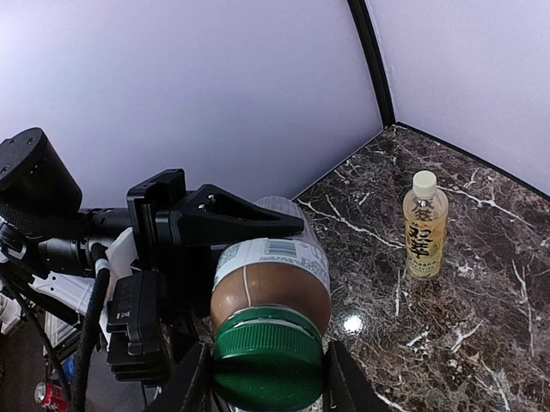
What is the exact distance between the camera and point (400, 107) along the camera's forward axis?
71.0 centimetres

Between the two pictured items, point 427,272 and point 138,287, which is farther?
point 427,272

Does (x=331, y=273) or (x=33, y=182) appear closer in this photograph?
(x=33, y=182)

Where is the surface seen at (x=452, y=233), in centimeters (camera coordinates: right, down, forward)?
(34.0, 4.8, 46.6)

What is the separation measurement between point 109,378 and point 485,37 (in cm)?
105.3

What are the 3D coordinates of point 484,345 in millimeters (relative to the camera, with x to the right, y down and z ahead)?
(323, 206, 321)

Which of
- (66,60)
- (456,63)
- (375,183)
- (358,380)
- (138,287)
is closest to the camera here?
(358,380)

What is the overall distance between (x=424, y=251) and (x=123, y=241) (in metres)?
0.38

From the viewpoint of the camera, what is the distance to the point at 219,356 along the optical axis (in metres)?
0.09

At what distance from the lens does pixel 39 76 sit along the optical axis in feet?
1.20

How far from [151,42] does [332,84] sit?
1.372ft

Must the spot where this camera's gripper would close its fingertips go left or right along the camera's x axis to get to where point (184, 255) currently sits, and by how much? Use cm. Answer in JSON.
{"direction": "left", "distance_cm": 4.9}

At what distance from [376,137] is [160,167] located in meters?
0.54

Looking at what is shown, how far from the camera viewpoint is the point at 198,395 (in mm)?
72

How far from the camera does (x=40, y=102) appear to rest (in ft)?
1.27

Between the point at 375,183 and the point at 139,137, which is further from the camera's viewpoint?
the point at 375,183

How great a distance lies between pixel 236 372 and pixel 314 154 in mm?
680

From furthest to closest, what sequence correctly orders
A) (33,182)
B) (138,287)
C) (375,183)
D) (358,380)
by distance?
1. (375,183)
2. (33,182)
3. (138,287)
4. (358,380)

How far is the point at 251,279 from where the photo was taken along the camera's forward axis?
11.6 centimetres

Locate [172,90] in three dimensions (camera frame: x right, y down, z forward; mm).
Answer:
(-176, -216, 500)

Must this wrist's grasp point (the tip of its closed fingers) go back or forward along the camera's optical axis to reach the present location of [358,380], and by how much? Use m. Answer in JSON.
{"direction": "back", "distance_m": 0.026}

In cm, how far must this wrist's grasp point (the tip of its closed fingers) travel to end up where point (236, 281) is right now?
3.5

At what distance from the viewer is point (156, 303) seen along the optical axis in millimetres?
111

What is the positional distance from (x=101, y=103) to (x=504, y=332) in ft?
2.51

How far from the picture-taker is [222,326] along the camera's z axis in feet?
0.34

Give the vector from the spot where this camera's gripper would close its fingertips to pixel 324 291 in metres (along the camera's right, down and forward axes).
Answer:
(0.024, -0.015, 0.028)

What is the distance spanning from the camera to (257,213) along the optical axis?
18.4 centimetres
